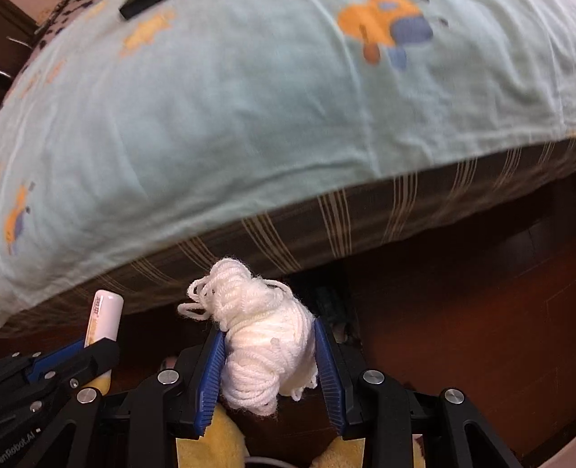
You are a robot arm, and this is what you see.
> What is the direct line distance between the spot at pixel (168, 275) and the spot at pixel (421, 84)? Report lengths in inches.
Best guess: 7.3 inches.
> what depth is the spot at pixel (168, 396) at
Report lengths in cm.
Looks like 6.4 centimeters.
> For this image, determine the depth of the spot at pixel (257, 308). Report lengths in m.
It's 0.101 meters away.
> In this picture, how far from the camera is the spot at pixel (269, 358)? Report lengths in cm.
Around 9.1 centimeters.
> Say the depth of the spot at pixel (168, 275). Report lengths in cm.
17.2 centimeters or so.
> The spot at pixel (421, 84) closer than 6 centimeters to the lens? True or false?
False
